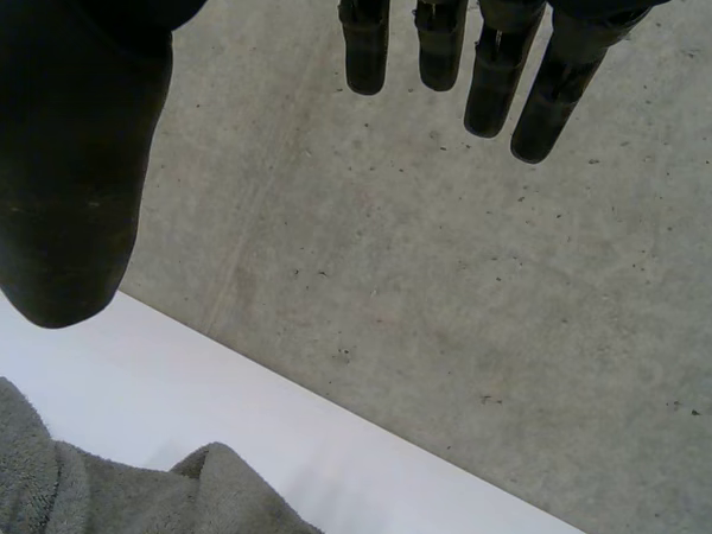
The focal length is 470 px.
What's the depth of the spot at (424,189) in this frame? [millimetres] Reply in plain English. From the viewpoint of this photo, the spot at (424,189) is 629 mm away.
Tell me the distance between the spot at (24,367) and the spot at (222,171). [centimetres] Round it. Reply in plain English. As the crow flies, the spot at (24,367) to the spot at (222,171) is 35 cm.
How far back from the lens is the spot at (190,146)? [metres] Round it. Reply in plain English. From where the picture was taken, the spot at (190,146) is about 0.69 m away.
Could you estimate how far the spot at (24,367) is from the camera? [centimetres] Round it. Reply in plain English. Relative to the camera, the spot at (24,367) sits at a depth of 49 cm.
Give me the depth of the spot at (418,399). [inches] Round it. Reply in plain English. The spot at (418,399) is at a depth of 26 in.
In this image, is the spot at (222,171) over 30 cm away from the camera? Yes
